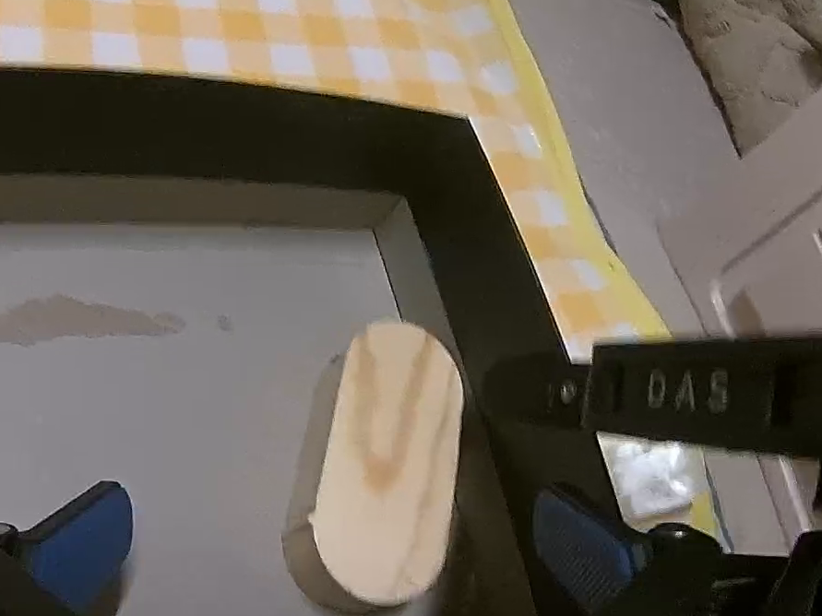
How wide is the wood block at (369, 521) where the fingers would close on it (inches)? about 1.9 inches
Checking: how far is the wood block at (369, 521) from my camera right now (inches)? about 7.6 inches
